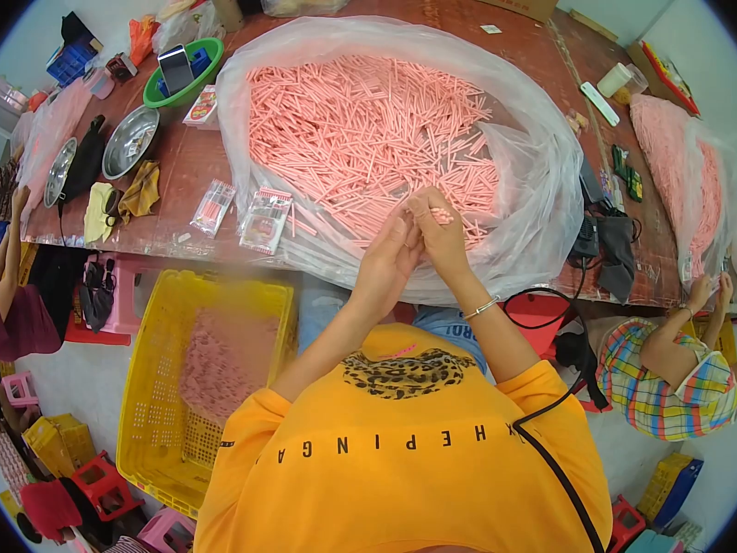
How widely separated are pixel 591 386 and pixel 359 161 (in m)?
0.953

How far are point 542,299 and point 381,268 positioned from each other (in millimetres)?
594

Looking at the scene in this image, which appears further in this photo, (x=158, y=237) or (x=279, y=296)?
(x=279, y=296)

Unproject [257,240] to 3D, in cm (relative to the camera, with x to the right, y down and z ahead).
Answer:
(-18.6, -6.0, 44.7)

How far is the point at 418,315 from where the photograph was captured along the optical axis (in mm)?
635

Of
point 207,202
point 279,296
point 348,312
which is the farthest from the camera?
point 279,296

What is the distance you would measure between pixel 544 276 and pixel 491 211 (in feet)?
0.465

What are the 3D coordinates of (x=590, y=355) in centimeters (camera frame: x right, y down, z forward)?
(70.7, 25.0, 66.8)

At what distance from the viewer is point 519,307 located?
0.675 m

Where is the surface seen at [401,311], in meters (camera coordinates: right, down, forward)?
(0.101, 0.107, 0.863)

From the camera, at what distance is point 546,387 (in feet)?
0.967

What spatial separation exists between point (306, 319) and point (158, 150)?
1.758 feet

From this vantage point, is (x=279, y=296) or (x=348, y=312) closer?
(x=348, y=312)

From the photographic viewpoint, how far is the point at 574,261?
443mm

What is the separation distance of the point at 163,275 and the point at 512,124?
0.913m

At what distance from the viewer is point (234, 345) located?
0.748 m

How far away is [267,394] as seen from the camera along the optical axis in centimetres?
33.8

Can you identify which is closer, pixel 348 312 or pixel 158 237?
pixel 348 312

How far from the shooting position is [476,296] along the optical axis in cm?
34.8

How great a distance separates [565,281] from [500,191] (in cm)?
21.9

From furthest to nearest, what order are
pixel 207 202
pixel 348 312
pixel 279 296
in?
pixel 279 296 → pixel 207 202 → pixel 348 312

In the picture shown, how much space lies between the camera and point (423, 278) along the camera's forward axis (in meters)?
0.429

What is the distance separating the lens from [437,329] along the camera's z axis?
0.574 m
